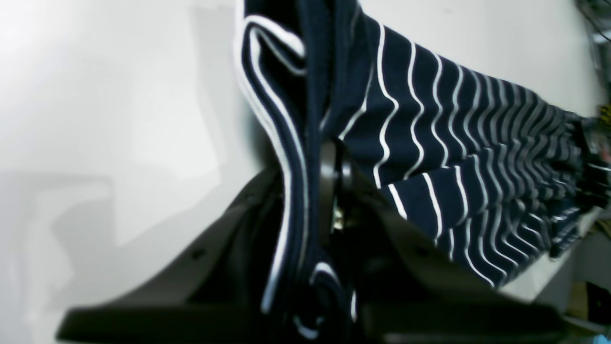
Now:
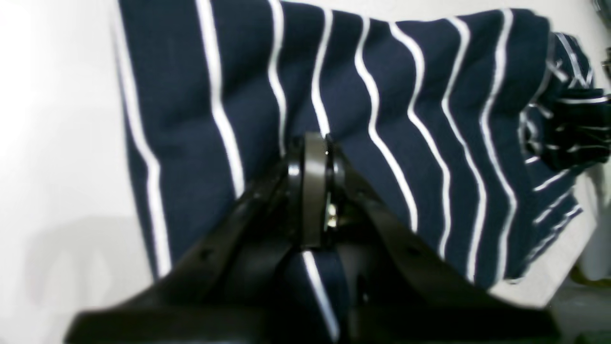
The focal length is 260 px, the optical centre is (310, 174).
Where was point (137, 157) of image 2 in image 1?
moved
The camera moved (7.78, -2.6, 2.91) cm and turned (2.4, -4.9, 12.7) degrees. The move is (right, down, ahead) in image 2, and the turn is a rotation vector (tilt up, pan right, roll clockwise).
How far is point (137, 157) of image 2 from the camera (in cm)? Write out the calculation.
In image 1: it moved, so can't triangulate
Estimated depth ≈ 10.8 cm
